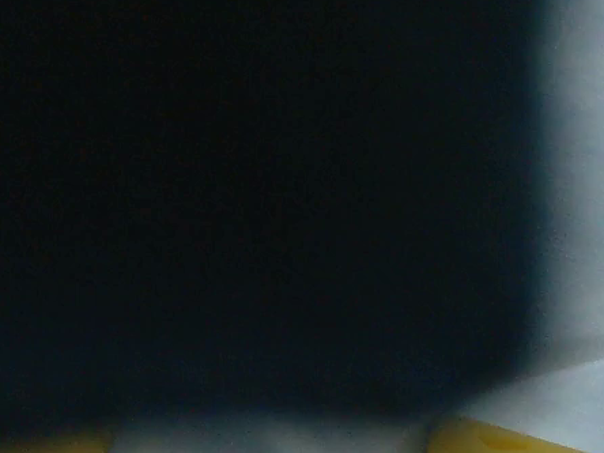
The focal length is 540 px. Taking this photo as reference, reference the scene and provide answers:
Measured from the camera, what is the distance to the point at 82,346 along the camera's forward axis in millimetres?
93

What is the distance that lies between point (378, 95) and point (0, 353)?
3.21 inches

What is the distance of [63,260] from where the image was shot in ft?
0.300

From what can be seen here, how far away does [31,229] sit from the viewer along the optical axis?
9.0 centimetres

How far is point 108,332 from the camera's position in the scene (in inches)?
3.69

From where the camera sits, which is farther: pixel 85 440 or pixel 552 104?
pixel 552 104

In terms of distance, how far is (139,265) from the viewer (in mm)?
94

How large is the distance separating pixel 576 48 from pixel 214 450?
0.096 m

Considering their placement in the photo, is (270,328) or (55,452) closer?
(55,452)

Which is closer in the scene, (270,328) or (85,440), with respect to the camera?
(85,440)

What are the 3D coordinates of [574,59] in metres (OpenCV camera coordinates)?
(0.048, -0.029, 0.098)

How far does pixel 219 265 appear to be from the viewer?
9.6cm

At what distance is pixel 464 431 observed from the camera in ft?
0.274

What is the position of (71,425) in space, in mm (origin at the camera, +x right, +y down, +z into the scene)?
(-37, 32, 82)

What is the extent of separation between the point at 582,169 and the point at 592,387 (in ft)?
0.155

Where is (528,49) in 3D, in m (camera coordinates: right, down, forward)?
(0.040, -0.031, 0.098)

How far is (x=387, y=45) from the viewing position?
9.5 cm

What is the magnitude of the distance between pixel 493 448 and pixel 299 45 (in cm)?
7.0

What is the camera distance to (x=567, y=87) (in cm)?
10.0

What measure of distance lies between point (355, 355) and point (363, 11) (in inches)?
2.43

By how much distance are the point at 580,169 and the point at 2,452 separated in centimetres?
10.9
